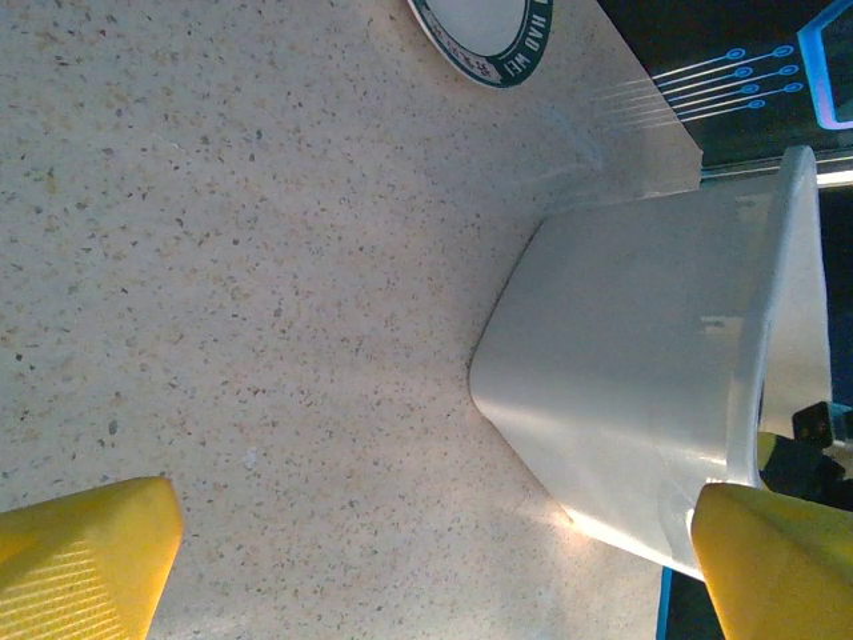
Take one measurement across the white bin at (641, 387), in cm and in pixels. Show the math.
Real size ≈ 30.0 cm
Opposite edges: (553, 496), (803, 148)
Size in pixels = √((803 - 553)² + (496 - 148)²) = 428 px
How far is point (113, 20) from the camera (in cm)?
19.4
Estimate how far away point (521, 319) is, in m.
0.354
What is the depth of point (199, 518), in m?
0.227
